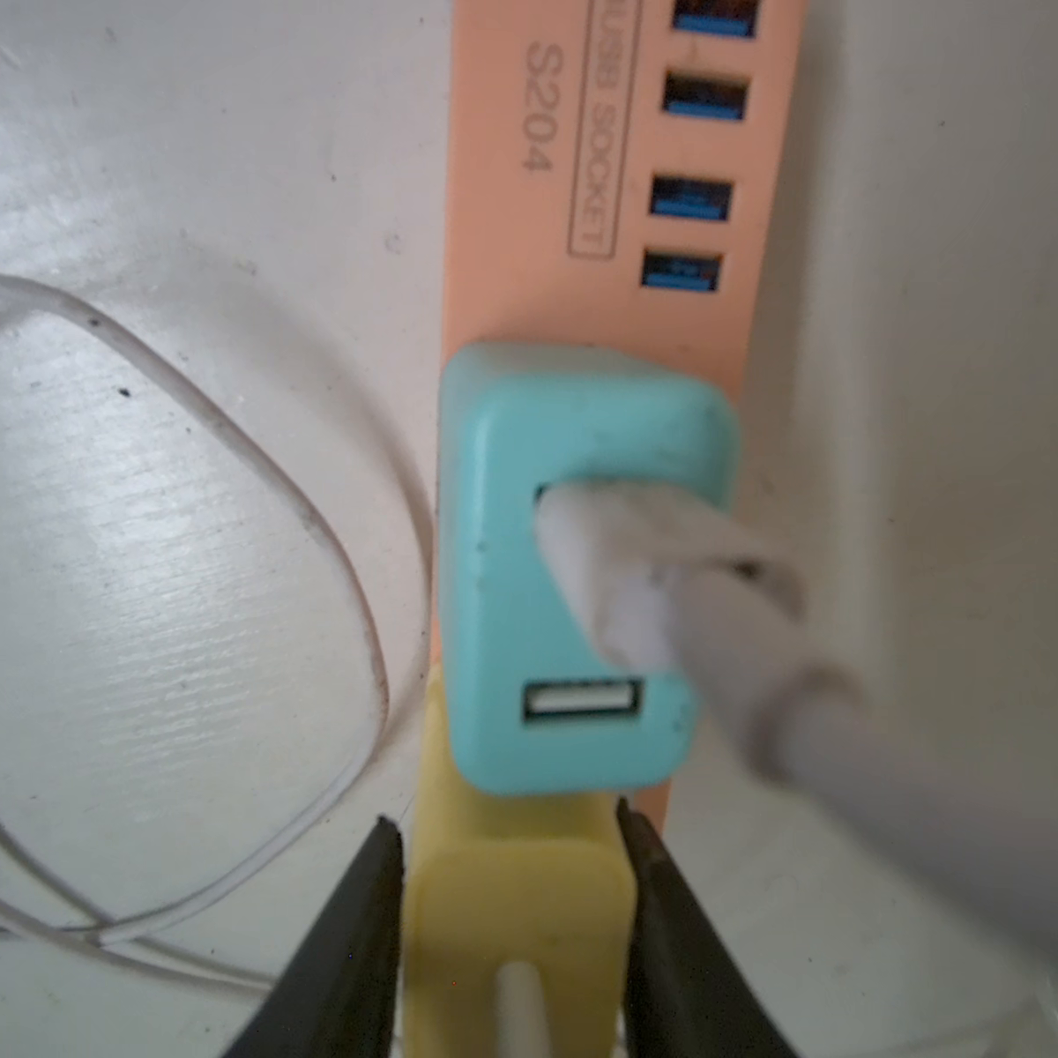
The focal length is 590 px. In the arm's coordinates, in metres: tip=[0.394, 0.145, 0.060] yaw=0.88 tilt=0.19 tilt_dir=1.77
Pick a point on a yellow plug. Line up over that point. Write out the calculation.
Yellow plug: pixel (519, 906)
Where the gripper would land: (503, 856)
Gap right in the image: about -0.001 m
Gap up in the image: about 0.014 m (as if seen from straight overhead; perspective puts the point's pixel below the landing spot)
Image right, in the arm's axes = (cos(yaw), sin(yaw)) = (cos(0.88), sin(0.88)) = (0.637, 0.771)
Image up, in the arm's axes = (-sin(yaw), cos(yaw)) = (-0.771, 0.637)
Move = gap right * image right + gap up * image up = -0.001 * (0.637, 0.771) + 0.014 * (-0.771, 0.637) = (-0.011, 0.008) m
Goal = tip + move = (0.394, 0.145) + (-0.011, 0.008) = (0.383, 0.153) m
Distance to move = sqrt((-0.011)^2 + 0.008^2) = 0.014 m
Lined up before the move (within 0.02 m)? 0.014 < 0.02, so yes
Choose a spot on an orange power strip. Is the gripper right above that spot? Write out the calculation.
Orange power strip: pixel (504, 274)
Where the gripper would land: (503, 856)
Gap right in the image: about 0.001 m
Gap up in the image: about 0.083 m
Image right, in the arm's axes = (cos(yaw), sin(yaw)) = (cos(0.88), sin(0.88)) = (0.637, 0.771)
Image up, in the arm's axes = (-sin(yaw), cos(yaw)) = (-0.771, 0.637)
Move = gap right * image right + gap up * image up = 0.001 * (0.637, 0.771) + 0.083 * (-0.771, 0.637) = (-0.063, 0.054) m
Goal = tip + move = (0.394, 0.145) + (-0.063, 0.054) = (0.331, 0.199) m
Distance to move = sqrt((-0.063)^2 + 0.054^2) = 0.083 m
Lined up (within 0.02 m)? 0.083 >= 0.02, so no
